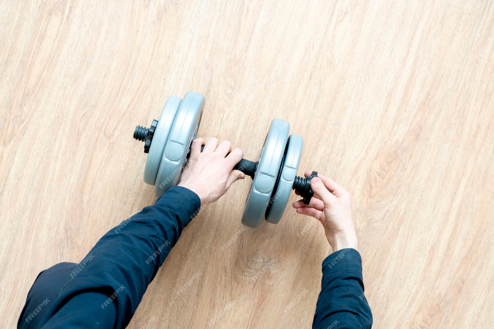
The dumbbell seen at (261, 171), length end to end? A rough figure will do.
Answer:
36 cm
The gray weight plate seen at (265, 173) — how long is it? A rough figure will do.
Answer:
21 cm
How much distance lies between the black knurled handle grip seen at (241, 165) and the gray weight plate seen at (265, 173), point to point? A rough figure will do.
Answer:
10 cm
Length of the black knurled handle grip seen at (241, 165) (longest side)? A rough figure will do.
Answer:
14 cm
Would the black knurled handle grip seen at (241, 165) go between two walls 1 cm apart? Return a boolean.
Answer:
false
